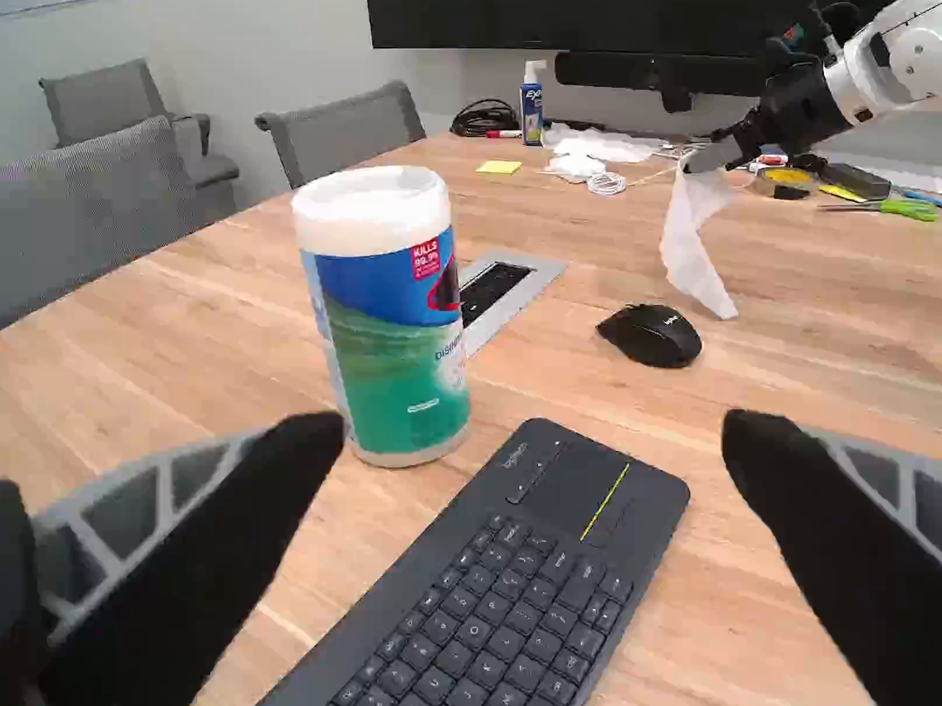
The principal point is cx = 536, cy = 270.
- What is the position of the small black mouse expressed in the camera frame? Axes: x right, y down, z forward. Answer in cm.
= (11.0, 6.2, 53.3)
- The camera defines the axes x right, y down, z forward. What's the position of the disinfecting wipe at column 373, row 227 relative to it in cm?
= (-10.1, -2.6, 34.6)
